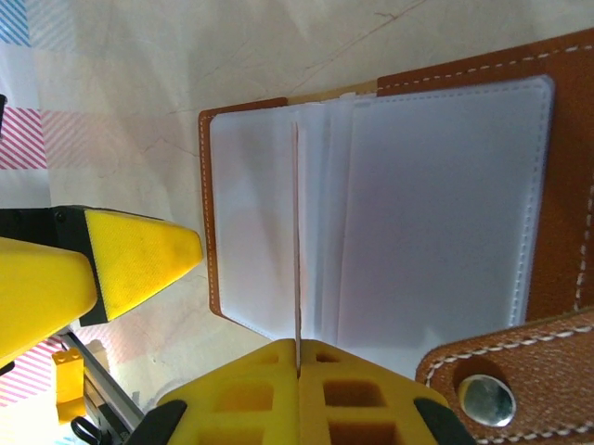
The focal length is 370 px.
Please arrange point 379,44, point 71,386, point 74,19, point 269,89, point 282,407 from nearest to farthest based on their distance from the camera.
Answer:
1. point 282,407
2. point 379,44
3. point 269,89
4. point 74,19
5. point 71,386

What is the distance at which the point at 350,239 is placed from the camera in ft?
0.388

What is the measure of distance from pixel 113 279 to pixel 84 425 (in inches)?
12.04

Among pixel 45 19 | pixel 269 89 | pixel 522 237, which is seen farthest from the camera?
pixel 45 19

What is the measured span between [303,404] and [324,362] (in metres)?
0.019

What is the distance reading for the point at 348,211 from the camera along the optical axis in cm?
11.6

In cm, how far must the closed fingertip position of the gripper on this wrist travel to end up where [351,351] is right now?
3.7

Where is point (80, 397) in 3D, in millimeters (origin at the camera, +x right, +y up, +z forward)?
(-283, -231, 481)

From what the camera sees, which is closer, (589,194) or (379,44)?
(589,194)

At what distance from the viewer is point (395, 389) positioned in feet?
0.215

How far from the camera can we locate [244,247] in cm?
15.7

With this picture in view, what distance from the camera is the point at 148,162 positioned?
0.248 m

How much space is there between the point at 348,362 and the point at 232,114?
0.113 m

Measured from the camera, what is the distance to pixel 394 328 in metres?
0.110

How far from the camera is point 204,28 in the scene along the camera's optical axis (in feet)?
0.591

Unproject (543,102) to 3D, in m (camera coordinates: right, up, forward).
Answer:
(0.054, 0.026, 0.078)

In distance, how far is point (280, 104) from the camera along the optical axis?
0.147 meters

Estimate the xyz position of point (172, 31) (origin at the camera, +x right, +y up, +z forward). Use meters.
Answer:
(-0.068, 0.108, 0.204)

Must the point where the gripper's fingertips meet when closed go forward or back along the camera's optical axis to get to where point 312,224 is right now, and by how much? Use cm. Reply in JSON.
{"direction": "forward", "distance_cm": 3.5}

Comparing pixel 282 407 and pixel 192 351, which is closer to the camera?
pixel 282 407

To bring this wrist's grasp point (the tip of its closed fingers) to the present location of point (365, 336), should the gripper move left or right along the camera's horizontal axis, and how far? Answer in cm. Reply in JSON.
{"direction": "right", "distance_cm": 2.2}

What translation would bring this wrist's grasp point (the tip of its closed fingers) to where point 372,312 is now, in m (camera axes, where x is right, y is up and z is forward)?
(0.024, 0.007, 0.023)

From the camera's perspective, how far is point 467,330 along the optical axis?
0.310 feet

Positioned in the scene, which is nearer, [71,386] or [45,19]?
[45,19]

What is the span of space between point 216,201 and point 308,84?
6.7cm

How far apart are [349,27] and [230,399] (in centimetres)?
11.5

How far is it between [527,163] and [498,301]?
0.033 meters
